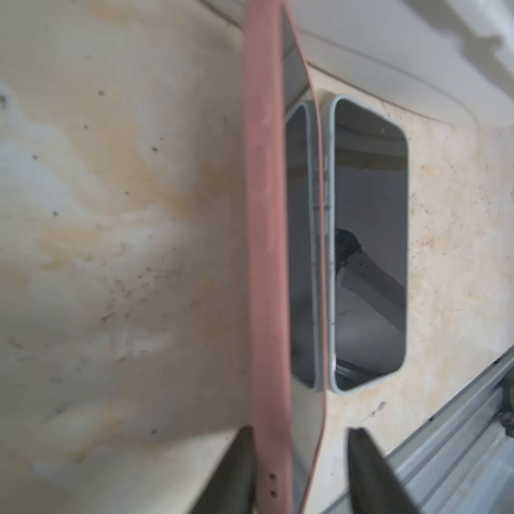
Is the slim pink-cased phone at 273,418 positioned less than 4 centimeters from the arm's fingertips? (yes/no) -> Yes.
